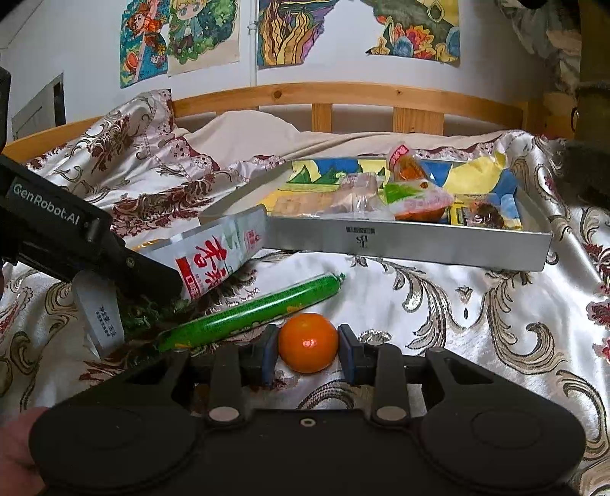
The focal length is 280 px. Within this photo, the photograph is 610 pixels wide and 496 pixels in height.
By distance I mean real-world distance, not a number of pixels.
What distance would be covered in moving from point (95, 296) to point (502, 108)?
30.33 inches

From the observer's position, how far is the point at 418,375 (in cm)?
8.6

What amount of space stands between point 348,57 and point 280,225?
583 mm

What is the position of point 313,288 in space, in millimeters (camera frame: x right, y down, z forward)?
(3, 18, 199)

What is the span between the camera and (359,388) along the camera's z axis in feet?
0.460

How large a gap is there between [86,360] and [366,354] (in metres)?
0.190

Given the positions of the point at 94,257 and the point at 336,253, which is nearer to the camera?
the point at 94,257

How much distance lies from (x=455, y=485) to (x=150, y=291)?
0.153 metres

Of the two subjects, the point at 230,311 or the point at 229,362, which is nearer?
the point at 229,362

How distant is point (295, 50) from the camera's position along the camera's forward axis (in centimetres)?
58.7

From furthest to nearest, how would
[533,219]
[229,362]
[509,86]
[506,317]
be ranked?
[509,86] → [533,219] → [506,317] → [229,362]

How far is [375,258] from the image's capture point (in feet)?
0.763

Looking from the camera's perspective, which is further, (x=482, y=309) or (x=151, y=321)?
(x=482, y=309)

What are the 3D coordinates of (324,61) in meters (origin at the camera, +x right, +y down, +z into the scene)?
(0.039, -0.511, 0.589)

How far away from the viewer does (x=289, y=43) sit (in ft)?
1.900

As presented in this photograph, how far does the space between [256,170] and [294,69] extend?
363 mm

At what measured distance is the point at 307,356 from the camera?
0.416 ft

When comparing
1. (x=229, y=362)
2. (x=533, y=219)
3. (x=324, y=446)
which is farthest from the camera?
(x=533, y=219)

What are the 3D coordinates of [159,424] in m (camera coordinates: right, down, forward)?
(-0.032, 0.034, 0.047)

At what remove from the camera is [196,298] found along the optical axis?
178 mm

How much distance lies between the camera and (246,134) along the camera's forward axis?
575 mm

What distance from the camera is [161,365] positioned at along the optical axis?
7.6 centimetres

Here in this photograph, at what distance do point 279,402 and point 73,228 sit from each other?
0.422 ft
